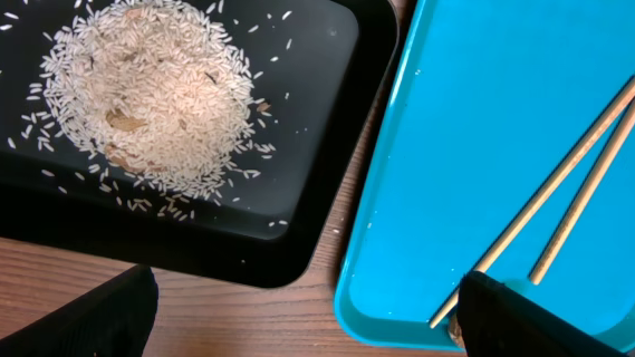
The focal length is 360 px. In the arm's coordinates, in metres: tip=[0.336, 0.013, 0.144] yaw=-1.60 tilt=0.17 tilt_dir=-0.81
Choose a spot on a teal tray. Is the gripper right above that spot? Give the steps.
Teal tray: at (537, 31)
Going straight down, the gripper lands at: (280, 134)
Gap right in the image ~ 0.165 m
Gap up in the image ~ 0.064 m
Image right, in the arm's axes = (cos(yaw), sin(yaw)) = (cos(-1.60), sin(-1.60)) = (-0.029, -1.000)
Image up, in the arm's axes = (-sin(yaw), cos(yaw)) = (1.000, -0.029)
Move = gap right * image right + gap up * image up = 0.165 * (-0.029, -1.000) + 0.064 * (1.000, -0.029) = (0.059, -0.167) m
New position = tip + move = (0.336, 0.013) + (0.059, -0.167) = (0.395, -0.154) m
Distance to move = sqrt(0.059**2 + (-0.167)**2) = 0.177 m
Lined up (within 0.02 m)? 0.177 >= 0.02, so no
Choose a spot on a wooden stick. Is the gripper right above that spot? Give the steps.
Wooden stick: at (624, 98)
Going straight down, the gripper lands at: (280, 134)
Gap right in the image ~ 0.236 m
Gap up in the image ~ 0.021 m
Image right, in the arm's axes = (cos(yaw), sin(yaw)) = (cos(-1.60), sin(-1.60)) = (-0.029, -1.000)
Image up, in the arm's axes = (-sin(yaw), cos(yaw)) = (1.000, -0.029)
Move = gap right * image right + gap up * image up = 0.236 * (-0.029, -1.000) + 0.021 * (1.000, -0.029) = (0.014, -0.237) m
New position = tip + move = (0.336, 0.013) + (0.014, -0.237) = (0.350, -0.224) m
Distance to move = sqrt(0.014**2 + (-0.237)**2) = 0.237 m
Lined up (within 0.02 m)? 0.237 >= 0.02, so no
